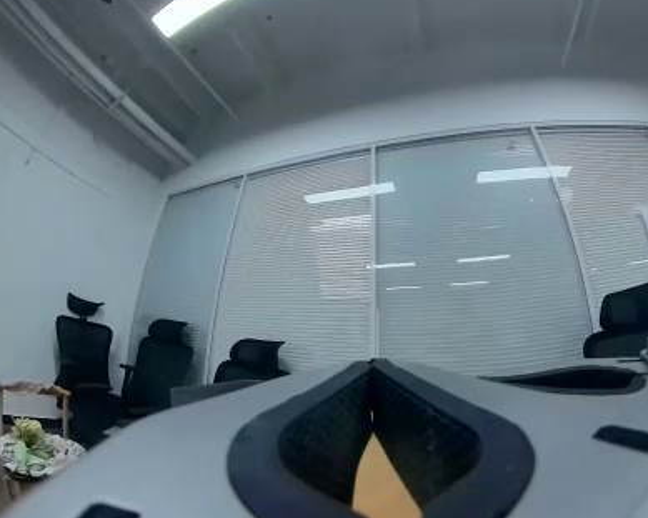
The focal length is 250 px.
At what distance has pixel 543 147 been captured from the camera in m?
1.053

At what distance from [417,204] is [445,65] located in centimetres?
133.4

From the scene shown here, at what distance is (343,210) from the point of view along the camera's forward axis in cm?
149.8

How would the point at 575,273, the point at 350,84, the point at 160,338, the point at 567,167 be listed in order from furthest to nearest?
the point at 350,84
the point at 160,338
the point at 567,167
the point at 575,273

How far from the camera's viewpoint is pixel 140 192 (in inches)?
89.24

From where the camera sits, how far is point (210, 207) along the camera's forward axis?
204.0cm

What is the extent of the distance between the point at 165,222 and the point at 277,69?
73.91 inches

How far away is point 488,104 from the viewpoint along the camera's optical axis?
4.182 ft

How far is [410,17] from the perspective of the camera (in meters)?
1.445

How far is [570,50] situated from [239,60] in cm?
301.4

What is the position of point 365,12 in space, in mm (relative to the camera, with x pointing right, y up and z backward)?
(276, 2088, -1534)

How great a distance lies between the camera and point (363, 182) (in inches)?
59.23

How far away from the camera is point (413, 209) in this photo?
1.312 meters

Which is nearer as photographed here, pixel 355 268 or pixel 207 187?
pixel 355 268

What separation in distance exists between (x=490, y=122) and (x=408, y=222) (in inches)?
35.06

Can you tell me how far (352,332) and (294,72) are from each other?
2.502 m

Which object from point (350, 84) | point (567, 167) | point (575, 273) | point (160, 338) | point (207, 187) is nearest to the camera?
point (575, 273)

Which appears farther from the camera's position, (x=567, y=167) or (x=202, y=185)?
(x=202, y=185)

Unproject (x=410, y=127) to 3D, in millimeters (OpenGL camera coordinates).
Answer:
(563, 881, -1468)

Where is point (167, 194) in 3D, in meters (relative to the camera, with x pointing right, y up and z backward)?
(-1.642, 0.634, -2.407)

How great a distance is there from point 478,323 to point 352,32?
2502 millimetres

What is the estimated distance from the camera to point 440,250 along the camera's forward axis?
118.3 centimetres

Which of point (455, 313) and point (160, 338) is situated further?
point (160, 338)
